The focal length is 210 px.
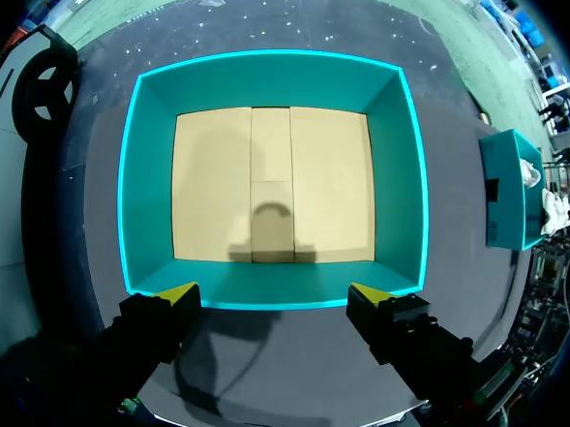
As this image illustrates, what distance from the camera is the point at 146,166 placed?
24.0 centimetres

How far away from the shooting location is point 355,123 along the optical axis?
0.331m

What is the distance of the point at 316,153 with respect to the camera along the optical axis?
0.329m

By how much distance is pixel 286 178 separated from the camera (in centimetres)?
32.8

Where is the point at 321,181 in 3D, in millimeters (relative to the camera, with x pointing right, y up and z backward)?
(60, 52, -331)

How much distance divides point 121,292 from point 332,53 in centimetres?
57.9

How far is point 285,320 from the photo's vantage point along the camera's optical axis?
1.101 feet

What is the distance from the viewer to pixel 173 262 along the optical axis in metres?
0.300

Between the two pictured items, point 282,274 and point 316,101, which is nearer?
point 282,274

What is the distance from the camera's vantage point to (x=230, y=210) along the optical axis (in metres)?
0.325

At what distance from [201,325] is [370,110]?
508mm

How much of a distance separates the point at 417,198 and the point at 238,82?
0.950ft

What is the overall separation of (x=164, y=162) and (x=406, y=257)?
0.396 m

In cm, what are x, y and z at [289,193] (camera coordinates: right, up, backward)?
(0.8, 3.3, -32.9)

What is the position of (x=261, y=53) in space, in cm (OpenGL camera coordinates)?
(-2.8, 19.5, -19.3)

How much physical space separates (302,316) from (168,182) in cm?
33.4

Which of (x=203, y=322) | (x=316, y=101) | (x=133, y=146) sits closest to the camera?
(x=133, y=146)

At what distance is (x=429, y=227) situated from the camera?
0.345 meters

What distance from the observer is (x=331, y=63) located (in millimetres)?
208

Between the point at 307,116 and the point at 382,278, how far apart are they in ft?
0.929

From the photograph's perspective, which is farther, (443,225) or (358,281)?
(443,225)

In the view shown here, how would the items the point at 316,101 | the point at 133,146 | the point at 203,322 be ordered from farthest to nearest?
the point at 203,322 → the point at 316,101 → the point at 133,146

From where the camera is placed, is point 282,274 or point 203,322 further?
point 203,322
